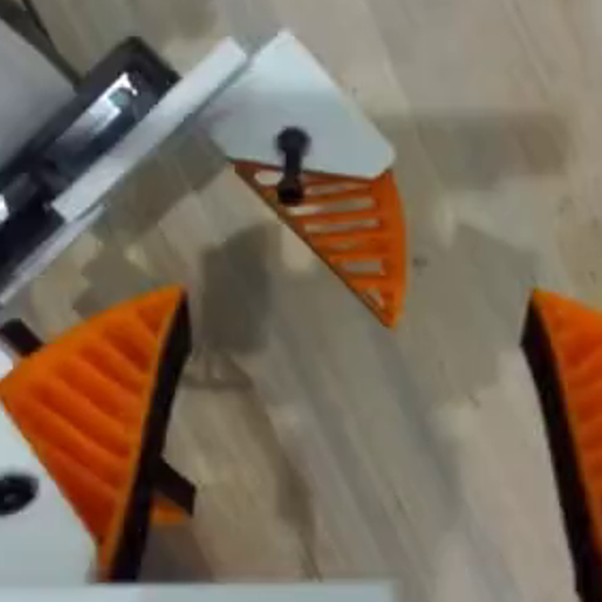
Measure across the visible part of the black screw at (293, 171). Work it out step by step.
Real size ≈ 2.3 cm
Endpoints: (293, 127), (293, 203)
Apparent size = 203 − 127 = 76 px
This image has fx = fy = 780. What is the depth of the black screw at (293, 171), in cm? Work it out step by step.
Depth = focal length × real size / apparent size = 780 × 2.3 / 76 = 23.6 cm
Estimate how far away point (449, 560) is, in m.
0.460
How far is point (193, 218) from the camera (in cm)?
41.8
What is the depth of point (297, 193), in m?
0.239
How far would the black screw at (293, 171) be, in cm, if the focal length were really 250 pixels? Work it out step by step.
Depth = focal length × real size / apparent size = 250 × 2.3 / 76 = 7.6 cm
